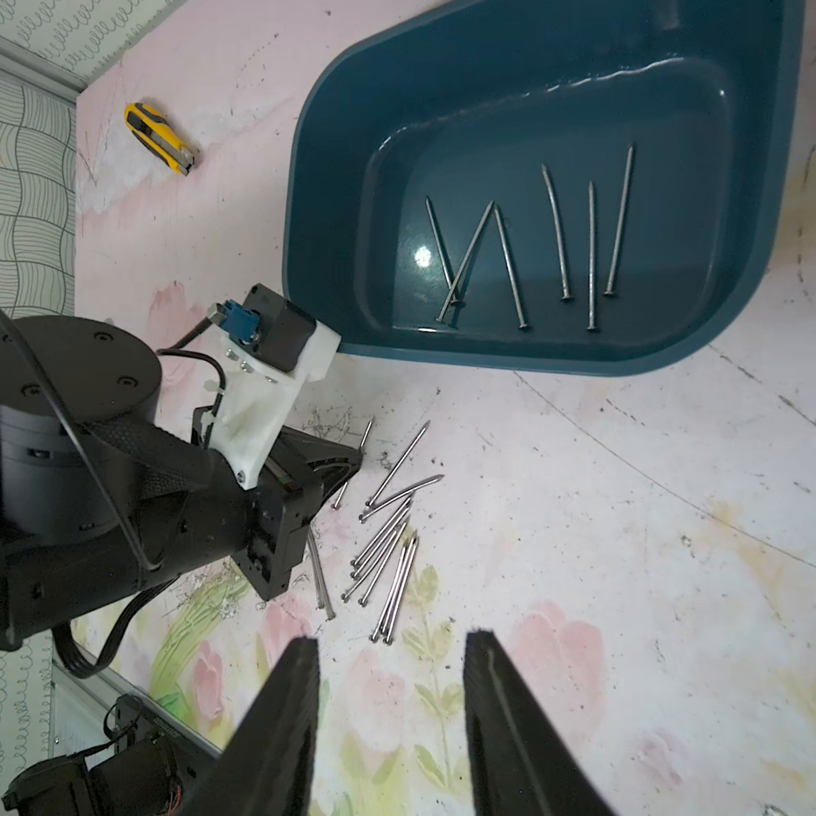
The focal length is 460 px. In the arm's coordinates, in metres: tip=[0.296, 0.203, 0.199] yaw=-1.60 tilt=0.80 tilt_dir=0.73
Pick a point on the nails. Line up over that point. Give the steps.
Nails: at (393, 579)
Spot straight below the gripper: (588, 525)
Error right in the image: about -0.130 m
Error up in the image: about -0.049 m
Image right, in the arm's axes = (cos(yaw), sin(yaw)) = (cos(-1.60), sin(-1.60)) = (-0.029, -1.000)
Image up, in the arm's axes = (-sin(yaw), cos(yaw)) = (1.000, -0.029)
Move = error right * image right + error up * image up = -0.130 * (-0.029, -1.000) + (-0.049) * (1.000, -0.029) = (-0.045, 0.131) m
Target = tip + move = (0.296, 0.203) + (-0.045, 0.131) = (0.251, 0.334) m
Length of the move = sqrt((-0.045)^2 + 0.131^2) = 0.139 m
Lined up already (within 0.02 m)? 0.139 >= 0.02, so no
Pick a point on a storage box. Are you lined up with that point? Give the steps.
Storage box: at (326, 212)
Spot straight below the gripper: (588, 525)
Error right in the image: about -0.151 m
Error up in the image: about 0.185 m
Image right, in the arm's axes = (cos(yaw), sin(yaw)) = (cos(-1.60), sin(-1.60)) = (-0.029, -1.000)
Image up, in the arm's axes = (-sin(yaw), cos(yaw)) = (1.000, -0.029)
Move = error right * image right + error up * image up = -0.151 * (-0.029, -1.000) + 0.185 * (1.000, -0.029) = (0.189, 0.146) m
Target = tip + move = (0.296, 0.203) + (0.189, 0.146) = (0.485, 0.349) m
Length of the move = sqrt(0.189^2 + 0.146^2) = 0.239 m
Lined up (within 0.02 m)? 0.239 >= 0.02, so no
